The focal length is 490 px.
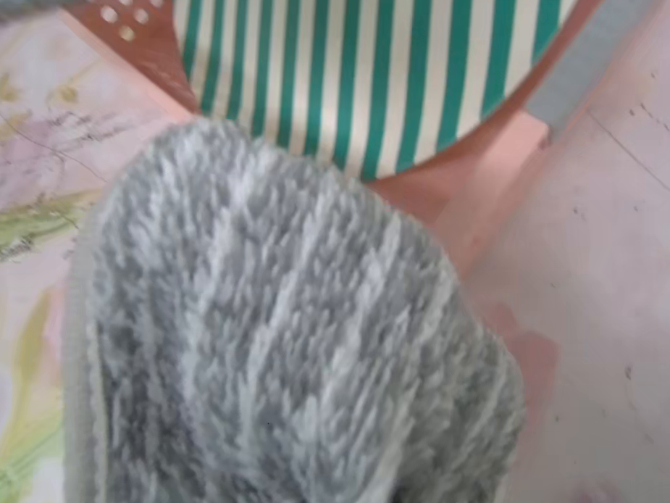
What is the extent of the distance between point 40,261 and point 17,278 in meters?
0.018

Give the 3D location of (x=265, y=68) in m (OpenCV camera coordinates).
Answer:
(-0.040, -0.100, 0.281)

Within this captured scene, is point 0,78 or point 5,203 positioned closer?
point 5,203

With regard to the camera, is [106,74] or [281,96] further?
[106,74]

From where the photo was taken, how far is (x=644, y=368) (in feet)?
0.616

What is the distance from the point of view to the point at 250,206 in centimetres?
7.9

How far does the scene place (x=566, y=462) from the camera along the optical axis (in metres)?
0.186

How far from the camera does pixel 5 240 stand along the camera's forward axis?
331 mm

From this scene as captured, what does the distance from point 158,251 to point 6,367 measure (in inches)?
10.90

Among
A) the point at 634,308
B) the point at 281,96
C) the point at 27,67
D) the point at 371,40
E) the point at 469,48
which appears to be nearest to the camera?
the point at 634,308

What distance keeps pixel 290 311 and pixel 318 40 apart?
0.708ft

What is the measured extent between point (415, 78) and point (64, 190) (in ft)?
0.799

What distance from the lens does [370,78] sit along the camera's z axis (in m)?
0.244

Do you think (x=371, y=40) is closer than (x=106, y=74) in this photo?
Yes

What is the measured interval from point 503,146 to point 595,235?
0.091m

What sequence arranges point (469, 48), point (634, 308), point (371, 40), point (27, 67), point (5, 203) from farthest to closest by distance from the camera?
point (27, 67) > point (5, 203) > point (371, 40) > point (469, 48) > point (634, 308)

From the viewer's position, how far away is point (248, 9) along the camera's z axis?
0.287 metres

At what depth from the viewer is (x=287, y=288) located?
0.078 meters

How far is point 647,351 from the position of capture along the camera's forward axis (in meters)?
0.189

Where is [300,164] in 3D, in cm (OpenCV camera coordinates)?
(-0.6, -1.4, 8.3)

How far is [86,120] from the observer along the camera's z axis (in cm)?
34.6

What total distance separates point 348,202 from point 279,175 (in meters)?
0.012

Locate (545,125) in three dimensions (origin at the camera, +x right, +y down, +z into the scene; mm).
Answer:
(65, -36, 145)
